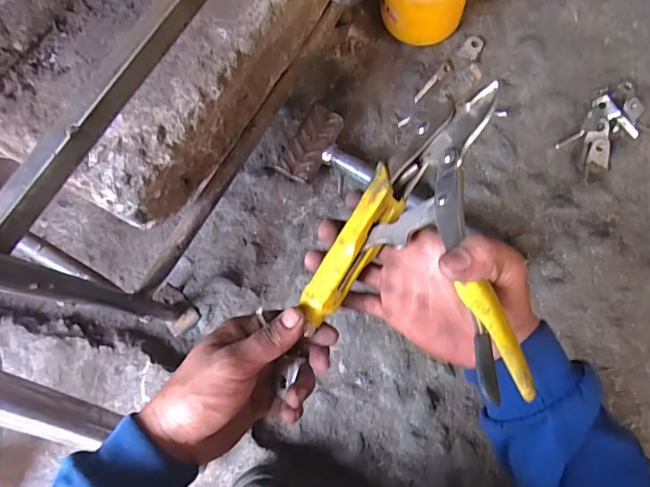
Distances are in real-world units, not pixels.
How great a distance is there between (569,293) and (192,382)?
1.510ft

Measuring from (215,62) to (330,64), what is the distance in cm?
25.3

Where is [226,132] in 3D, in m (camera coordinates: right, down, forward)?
(-0.093, -0.107, 0.448)

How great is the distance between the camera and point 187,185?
0.46 metres

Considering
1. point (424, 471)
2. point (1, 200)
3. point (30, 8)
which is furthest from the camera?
point (424, 471)

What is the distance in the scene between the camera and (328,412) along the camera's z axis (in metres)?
0.55

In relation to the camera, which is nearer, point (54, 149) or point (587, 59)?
point (54, 149)

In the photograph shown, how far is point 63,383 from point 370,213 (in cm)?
44.5

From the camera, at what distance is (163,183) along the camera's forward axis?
1.316ft

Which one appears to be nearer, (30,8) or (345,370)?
(30,8)

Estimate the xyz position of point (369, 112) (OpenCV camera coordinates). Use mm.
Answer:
(59, -170, 593)

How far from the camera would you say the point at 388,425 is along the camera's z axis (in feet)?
1.78

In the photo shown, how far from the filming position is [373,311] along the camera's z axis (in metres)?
0.34

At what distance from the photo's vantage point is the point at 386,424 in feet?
1.78

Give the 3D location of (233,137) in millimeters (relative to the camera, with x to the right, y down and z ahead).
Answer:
(-93, -108, 474)

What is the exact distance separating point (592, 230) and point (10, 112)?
611mm

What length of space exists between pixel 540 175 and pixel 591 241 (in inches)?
4.11

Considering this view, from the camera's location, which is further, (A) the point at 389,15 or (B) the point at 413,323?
(A) the point at 389,15

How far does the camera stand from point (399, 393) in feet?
1.80

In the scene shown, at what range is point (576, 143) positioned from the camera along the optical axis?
564 mm

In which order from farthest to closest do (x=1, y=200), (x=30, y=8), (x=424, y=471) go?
(x=424, y=471), (x=30, y=8), (x=1, y=200)

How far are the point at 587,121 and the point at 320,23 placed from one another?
35.3 centimetres

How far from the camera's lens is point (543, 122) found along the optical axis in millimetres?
572
